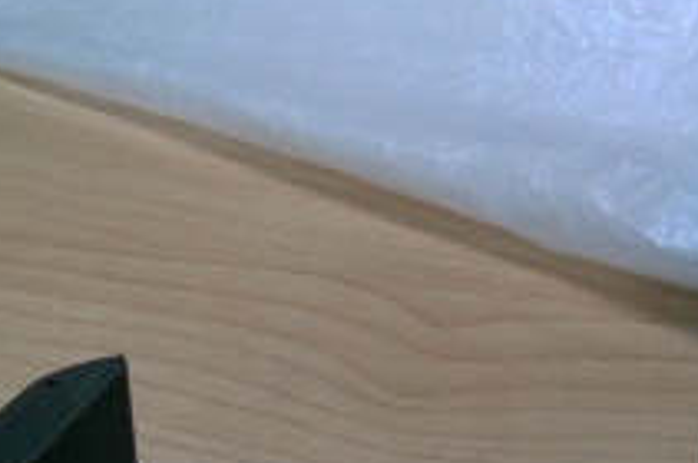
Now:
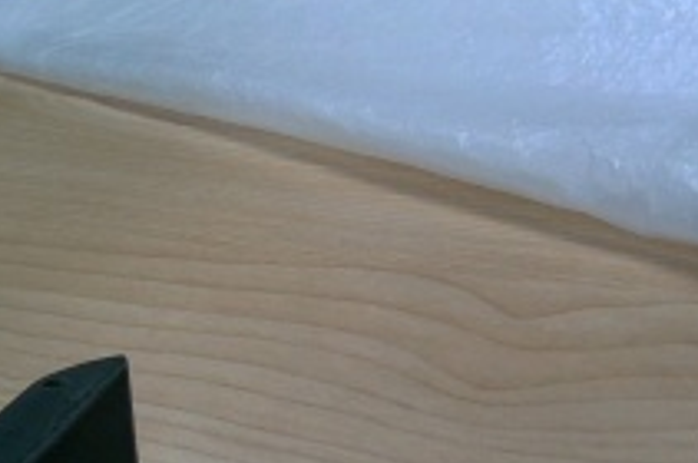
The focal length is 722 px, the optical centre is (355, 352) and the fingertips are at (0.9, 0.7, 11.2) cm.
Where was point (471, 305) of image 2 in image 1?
[393, 313]
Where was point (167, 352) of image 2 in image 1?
[82, 347]
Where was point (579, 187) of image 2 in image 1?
[499, 203]
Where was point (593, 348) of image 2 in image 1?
[508, 360]
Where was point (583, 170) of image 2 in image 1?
[504, 187]
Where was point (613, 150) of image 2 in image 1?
[532, 170]
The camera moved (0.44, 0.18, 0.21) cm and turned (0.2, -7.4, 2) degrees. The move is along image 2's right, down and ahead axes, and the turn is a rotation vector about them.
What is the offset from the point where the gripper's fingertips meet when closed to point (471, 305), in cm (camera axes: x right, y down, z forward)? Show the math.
In image 1: (393, 313)
Lens distortion: small
Corrected for the turn = (393, 313) rotated by (-0.2, 7.4, -2) degrees = (486, 312)
Disparity in x = 486 - 471 = 15 px
Pixels from centre = 486 - 355 = 131 px
Depth = (focal length * move right - pixels from centre * move ahead) / disparity = (722 * 0.44 - 131 * 0.21) / 15 = (317.68 - 27.51) / 15 = 290.17 / 15 = 19.3 cm
Right of the camera = (x - centre x) * depth / focal length = (471 - 355) * 19.3 / 722 = 3.1 cm
Down from the camera = (y - centre y) * depth / focal length = (305 - 352) * 19.3 / 722 = -1.3 cm
From the fingertips = (right, down, depth) - fingertips = (3.1, -1.3, 19.3) - (0.9, 0.7, 11.2) = (2.2, -2.0, 8.1) cm
Would closing now pinch that exact spot? no
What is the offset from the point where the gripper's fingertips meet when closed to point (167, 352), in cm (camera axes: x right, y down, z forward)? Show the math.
In image 1: (82, 347)
Lens distortion: small
Corrected for the turn = (82, 347) rotated by (-0.2, 7.4, -2) degrees = (184, 357)
Disparity in x = 184 - 167 = 17 px
Pixels from centre = 184 - 355 = -171 px
Depth = (focal length * move right - pixels from centre * move ahead) / disparity = (722 * 0.44 - (-171) * 0.21) / 17 = (317.68 - (-35.91)) / 17 = 353.59 / 17 = 20.8 cm
Right of the camera = (x - centre x) * depth / focal length = (167 - 355) * 20.8 / 722 = -5.4 cm
Down from the camera = (y - centre y) * depth / focal length = (352 - 352) * 20.8 / 722 = 0.0 cm
From the fingertips = (right, down, depth) - fingertips = (-5.4, 0.0, 20.8) - (0.9, 0.7, 11.2) = (-6.3, -0.7, 9.6) cm
Would closing now pinch that exact spot? no
